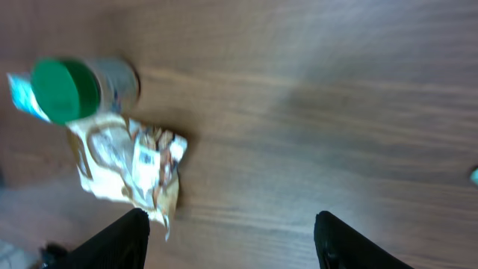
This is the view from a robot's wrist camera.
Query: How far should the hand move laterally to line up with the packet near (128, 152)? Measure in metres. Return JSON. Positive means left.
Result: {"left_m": 0.132}
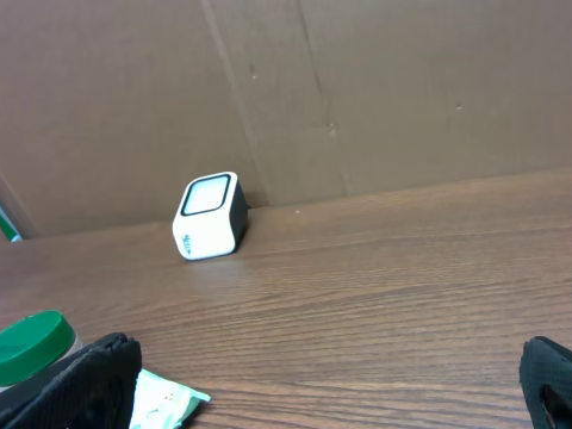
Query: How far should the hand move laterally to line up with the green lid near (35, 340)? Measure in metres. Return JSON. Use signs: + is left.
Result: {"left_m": 0.255}
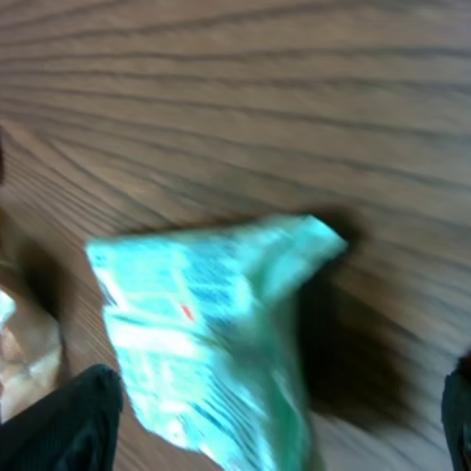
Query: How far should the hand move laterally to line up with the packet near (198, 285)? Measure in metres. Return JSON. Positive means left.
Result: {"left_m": 0.026}
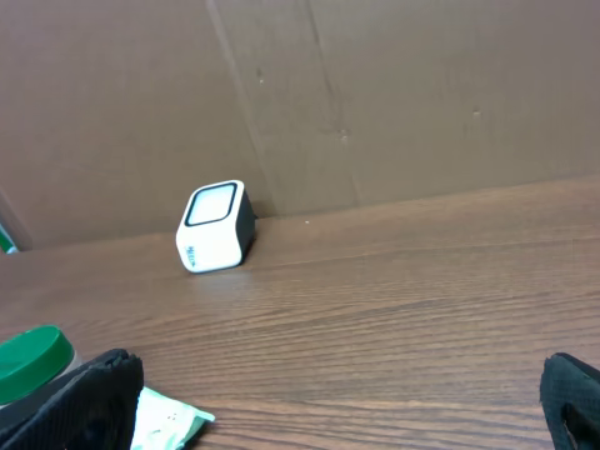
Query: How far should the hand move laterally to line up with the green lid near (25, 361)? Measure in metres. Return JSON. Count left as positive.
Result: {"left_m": 0.258}
